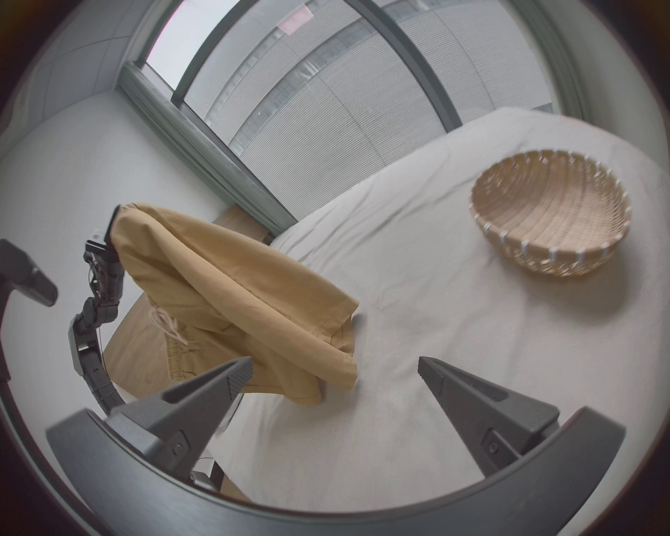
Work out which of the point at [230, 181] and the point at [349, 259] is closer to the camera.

the point at [349, 259]

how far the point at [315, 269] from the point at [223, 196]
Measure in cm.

roughly 126.4 centimeters

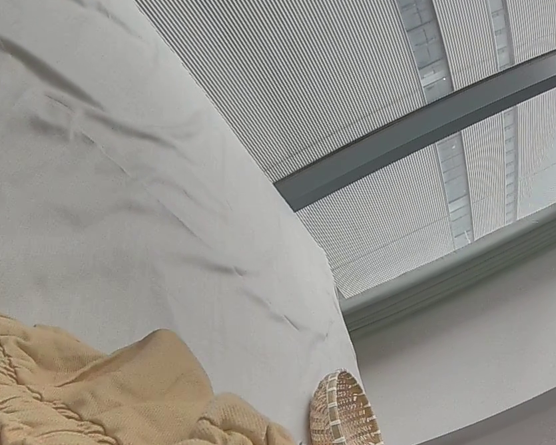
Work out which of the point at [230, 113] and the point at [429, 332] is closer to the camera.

the point at [230, 113]

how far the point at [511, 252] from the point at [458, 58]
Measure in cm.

roughly 118.6 centimeters

